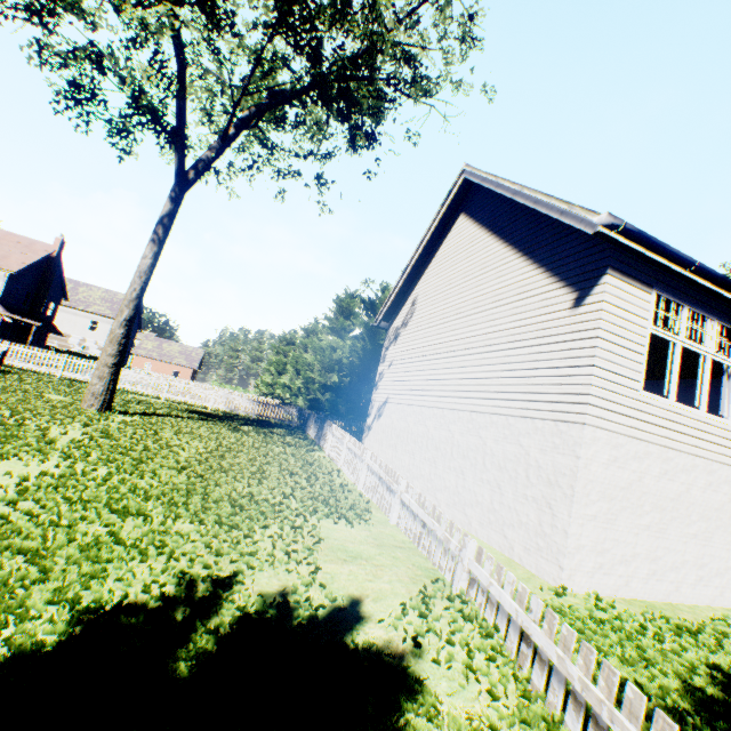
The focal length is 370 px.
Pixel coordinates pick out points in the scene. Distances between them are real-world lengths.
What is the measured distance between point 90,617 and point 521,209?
35.0ft

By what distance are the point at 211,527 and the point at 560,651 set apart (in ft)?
14.1

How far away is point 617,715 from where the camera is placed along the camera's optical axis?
2508mm

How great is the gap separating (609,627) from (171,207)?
15850mm

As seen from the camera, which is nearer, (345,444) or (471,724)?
(471,724)

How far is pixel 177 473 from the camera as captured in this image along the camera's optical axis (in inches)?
270

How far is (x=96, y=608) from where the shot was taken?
3107 millimetres

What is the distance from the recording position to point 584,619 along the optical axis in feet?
15.6

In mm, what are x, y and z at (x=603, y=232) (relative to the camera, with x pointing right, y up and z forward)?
(4057, 2267, 6227)

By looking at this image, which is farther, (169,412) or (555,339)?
(169,412)

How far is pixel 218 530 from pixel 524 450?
555cm

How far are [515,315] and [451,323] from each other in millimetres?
2748

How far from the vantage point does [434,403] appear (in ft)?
35.1

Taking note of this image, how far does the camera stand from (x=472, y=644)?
371cm

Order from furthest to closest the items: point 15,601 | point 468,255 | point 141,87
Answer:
point 141,87, point 468,255, point 15,601

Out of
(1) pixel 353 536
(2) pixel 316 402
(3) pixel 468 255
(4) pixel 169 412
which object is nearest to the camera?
(1) pixel 353 536

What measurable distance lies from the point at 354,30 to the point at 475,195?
781 cm

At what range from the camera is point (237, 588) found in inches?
150

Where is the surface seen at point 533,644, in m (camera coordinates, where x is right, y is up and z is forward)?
(1.59, -2.63, 3.44)

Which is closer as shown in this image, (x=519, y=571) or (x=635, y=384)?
(x=519, y=571)

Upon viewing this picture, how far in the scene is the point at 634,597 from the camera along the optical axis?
20.4ft

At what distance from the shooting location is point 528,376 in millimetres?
7527

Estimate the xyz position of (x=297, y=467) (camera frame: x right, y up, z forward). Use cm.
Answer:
(-190, -286, 1022)
